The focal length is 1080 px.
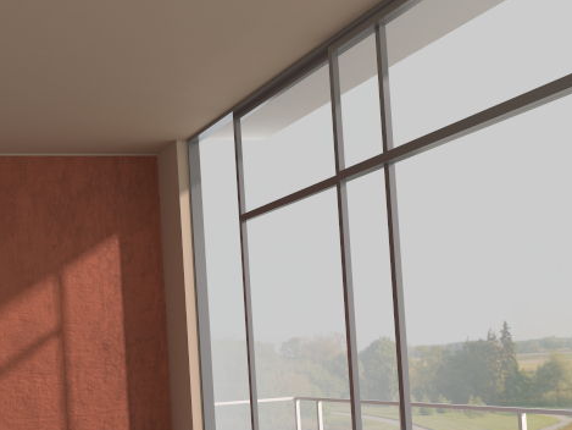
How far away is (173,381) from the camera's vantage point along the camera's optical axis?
8.74m

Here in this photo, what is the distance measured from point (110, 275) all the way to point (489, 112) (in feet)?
15.8

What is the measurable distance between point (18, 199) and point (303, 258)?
57.3ft

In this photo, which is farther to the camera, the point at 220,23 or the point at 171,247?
the point at 171,247

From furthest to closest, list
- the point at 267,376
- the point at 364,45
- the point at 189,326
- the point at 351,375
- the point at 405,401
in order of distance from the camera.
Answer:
the point at 267,376, the point at 189,326, the point at 364,45, the point at 351,375, the point at 405,401

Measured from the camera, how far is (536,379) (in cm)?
2395

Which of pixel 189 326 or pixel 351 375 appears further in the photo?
pixel 189 326

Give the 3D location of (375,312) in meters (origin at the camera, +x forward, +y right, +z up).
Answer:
(25.17, 2.06, -2.26)

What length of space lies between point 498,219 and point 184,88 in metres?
18.4

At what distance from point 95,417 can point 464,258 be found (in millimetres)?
17059

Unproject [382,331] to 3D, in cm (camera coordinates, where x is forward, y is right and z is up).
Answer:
(2507, 222, -270)

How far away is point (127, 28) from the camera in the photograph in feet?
18.4

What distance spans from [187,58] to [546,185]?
62.8ft

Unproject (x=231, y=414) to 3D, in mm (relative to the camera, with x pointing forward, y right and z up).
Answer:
(25972, -1327, -4841)

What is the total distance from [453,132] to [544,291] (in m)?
19.9

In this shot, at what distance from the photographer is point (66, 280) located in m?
8.63

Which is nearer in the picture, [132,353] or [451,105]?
[132,353]

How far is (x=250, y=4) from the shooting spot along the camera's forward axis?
5385 millimetres

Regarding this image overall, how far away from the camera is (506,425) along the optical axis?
946 inches

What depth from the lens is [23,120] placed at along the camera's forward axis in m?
7.48

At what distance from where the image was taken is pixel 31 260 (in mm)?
8549

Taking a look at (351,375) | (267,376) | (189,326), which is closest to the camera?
(351,375)

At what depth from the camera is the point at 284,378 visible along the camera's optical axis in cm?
2566
